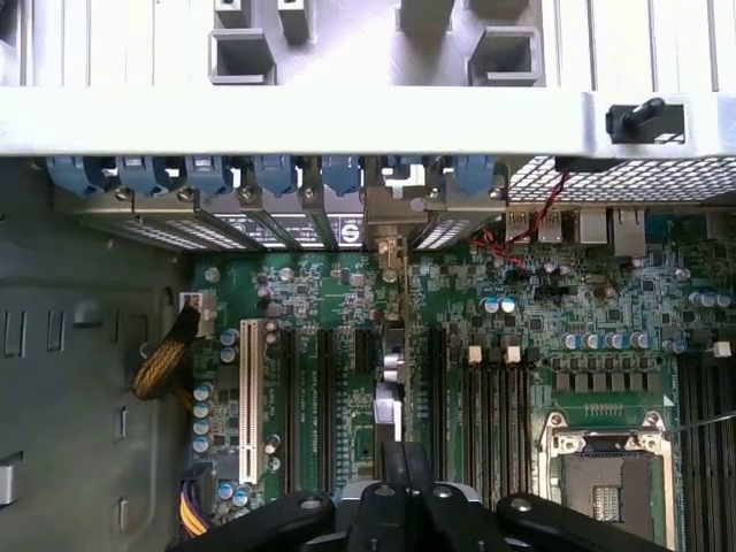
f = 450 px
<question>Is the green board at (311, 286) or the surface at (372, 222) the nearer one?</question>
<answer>Going with the surface at (372, 222).</answer>
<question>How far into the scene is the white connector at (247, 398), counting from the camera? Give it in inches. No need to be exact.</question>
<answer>Its depth is about 10 in.</answer>
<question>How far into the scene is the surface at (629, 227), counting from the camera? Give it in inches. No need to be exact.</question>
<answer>9 in.</answer>
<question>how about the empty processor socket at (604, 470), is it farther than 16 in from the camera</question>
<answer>No</answer>
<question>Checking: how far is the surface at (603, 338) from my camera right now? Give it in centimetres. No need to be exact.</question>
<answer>Approximately 26 cm.</answer>
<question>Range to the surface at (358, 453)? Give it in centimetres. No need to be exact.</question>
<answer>Around 25 cm.</answer>
